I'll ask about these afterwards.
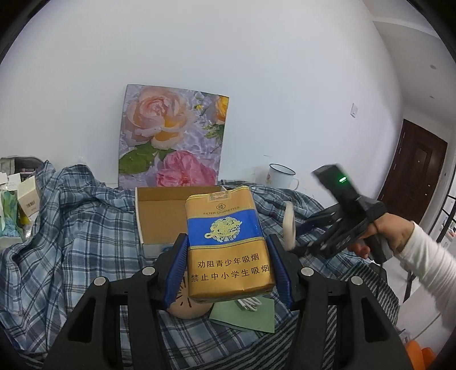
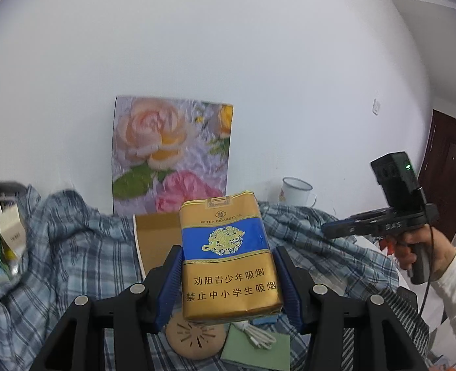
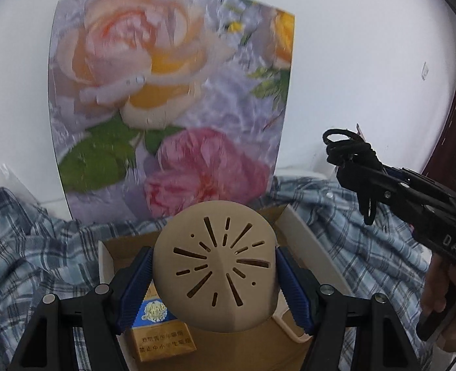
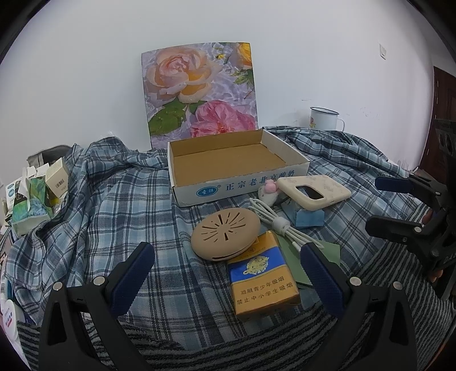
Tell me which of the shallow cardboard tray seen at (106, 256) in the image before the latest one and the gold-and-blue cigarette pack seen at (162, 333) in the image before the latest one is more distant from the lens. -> shallow cardboard tray
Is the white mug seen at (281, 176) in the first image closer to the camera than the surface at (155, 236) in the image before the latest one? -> No.
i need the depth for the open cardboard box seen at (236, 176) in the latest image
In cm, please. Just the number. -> 24.9
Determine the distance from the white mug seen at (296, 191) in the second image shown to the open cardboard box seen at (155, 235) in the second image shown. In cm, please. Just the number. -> 43.0
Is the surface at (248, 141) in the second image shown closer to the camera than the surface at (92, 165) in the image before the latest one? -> No.
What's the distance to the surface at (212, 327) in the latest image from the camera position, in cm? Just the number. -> 12.4
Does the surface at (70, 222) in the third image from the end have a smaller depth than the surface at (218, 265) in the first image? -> No.
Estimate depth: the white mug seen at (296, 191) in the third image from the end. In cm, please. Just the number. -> 60.6
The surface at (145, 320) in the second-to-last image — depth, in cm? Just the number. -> 13.4
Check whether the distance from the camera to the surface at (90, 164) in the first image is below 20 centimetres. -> No.
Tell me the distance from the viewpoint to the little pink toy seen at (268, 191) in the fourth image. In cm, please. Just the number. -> 24.0
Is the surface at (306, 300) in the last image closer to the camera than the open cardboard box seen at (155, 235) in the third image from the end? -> Yes.
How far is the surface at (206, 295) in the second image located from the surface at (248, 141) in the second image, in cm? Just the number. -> 55.2
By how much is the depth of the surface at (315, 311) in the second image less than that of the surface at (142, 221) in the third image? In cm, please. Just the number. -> 17.5
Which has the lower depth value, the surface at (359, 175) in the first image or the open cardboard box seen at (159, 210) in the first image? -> open cardboard box seen at (159, 210) in the first image
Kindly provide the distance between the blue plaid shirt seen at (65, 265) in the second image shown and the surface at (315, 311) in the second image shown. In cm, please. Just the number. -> 38.3
